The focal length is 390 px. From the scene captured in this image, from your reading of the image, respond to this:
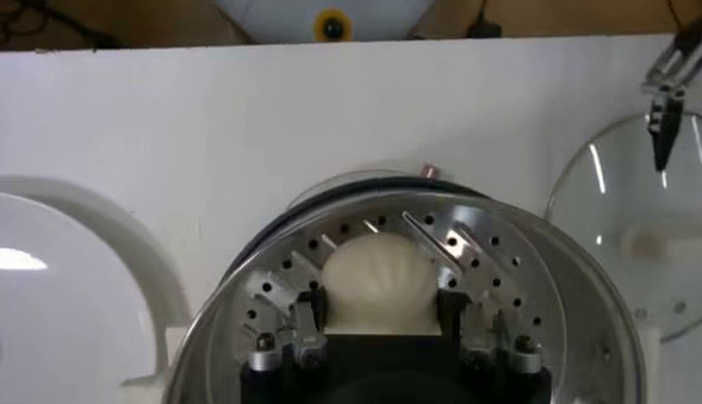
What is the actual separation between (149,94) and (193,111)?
45 millimetres

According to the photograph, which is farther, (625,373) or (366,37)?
(366,37)

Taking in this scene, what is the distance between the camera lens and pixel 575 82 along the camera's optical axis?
1.417 ft

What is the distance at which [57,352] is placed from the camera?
41.6 cm

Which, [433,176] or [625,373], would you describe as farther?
[433,176]

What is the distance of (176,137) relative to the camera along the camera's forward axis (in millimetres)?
402

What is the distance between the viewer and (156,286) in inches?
16.58

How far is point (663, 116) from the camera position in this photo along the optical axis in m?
0.325

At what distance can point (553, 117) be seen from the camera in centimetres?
43.5

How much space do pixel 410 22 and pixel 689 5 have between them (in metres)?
0.982

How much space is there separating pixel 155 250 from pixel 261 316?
195mm

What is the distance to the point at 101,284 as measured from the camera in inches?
15.78

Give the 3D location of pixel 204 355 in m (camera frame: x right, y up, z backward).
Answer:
(-0.095, -0.100, -0.256)

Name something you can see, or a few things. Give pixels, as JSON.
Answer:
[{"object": "bun", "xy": [379, 285]}]

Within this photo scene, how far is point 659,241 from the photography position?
39.8 centimetres

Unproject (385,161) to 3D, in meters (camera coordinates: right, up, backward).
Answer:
(0.038, 0.044, -0.426)

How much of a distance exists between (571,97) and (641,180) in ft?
0.441

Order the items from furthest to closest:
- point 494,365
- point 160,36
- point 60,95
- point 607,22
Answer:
1. point 607,22
2. point 160,36
3. point 60,95
4. point 494,365
